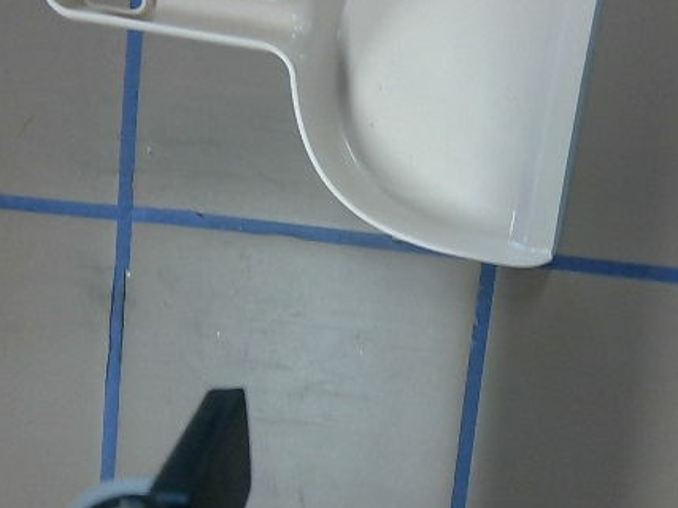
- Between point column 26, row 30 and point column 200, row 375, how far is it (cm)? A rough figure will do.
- Best guess: 25 centimetres.
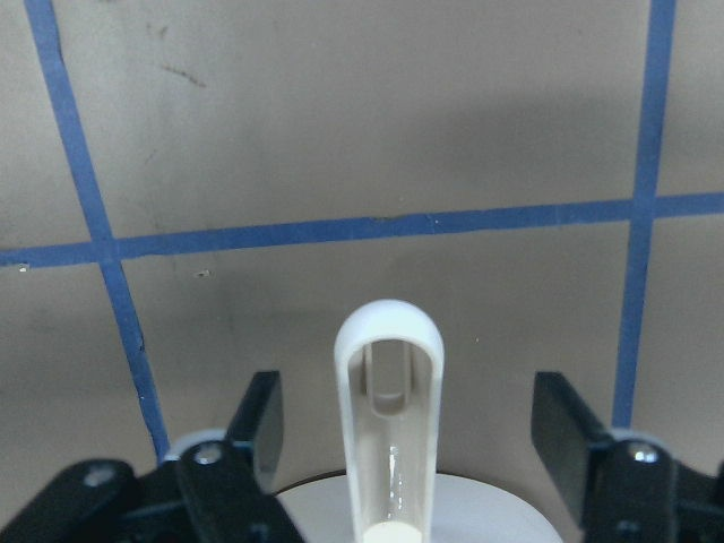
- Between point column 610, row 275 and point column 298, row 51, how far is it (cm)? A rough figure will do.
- Best guess: 16 centimetres.
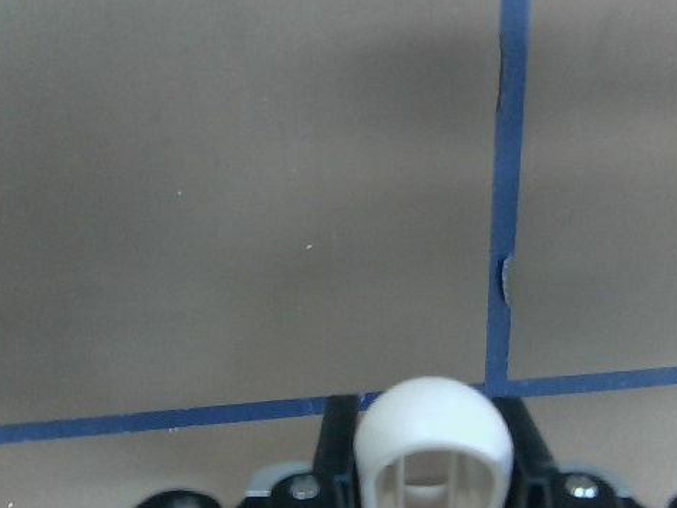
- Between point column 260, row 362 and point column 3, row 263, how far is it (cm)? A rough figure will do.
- Best guess: 10 centimetres.
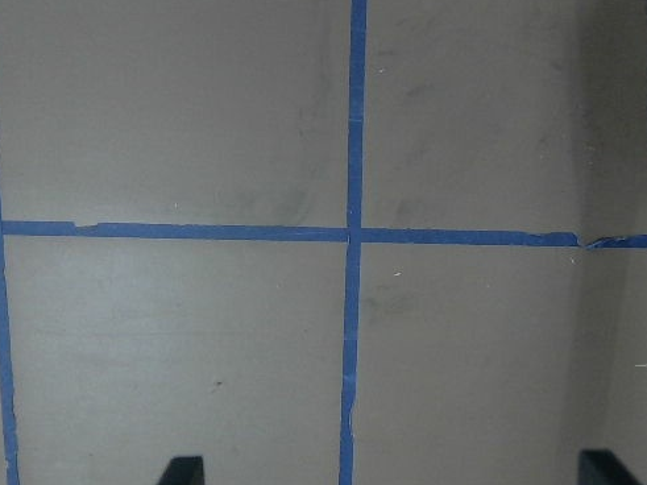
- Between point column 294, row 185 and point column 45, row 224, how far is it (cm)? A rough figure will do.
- Best guess: 17 centimetres.
